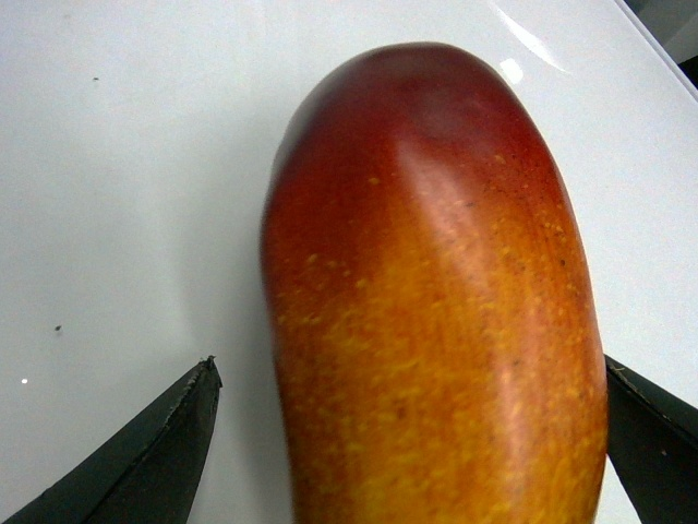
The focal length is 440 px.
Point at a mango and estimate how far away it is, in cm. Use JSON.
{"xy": [436, 307], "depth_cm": 6.2}
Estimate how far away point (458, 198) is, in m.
0.065
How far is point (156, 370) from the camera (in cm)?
10.7
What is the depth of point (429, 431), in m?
0.060
